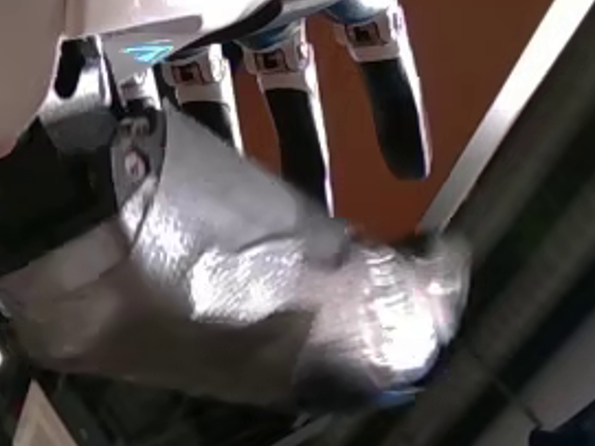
Which is the far one, point (486, 3) or point (569, 152)? Answer: point (569, 152)
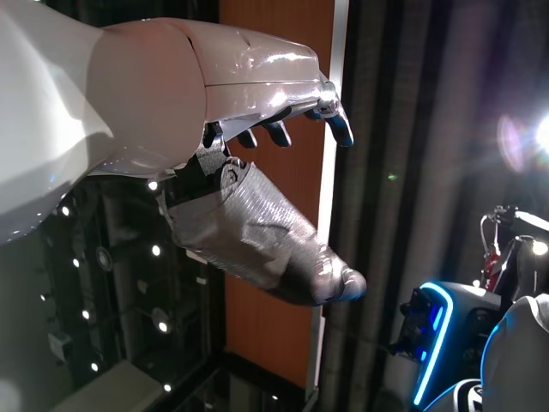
Which is the far one, point (394, 387) or point (471, 301)? Answer: point (394, 387)
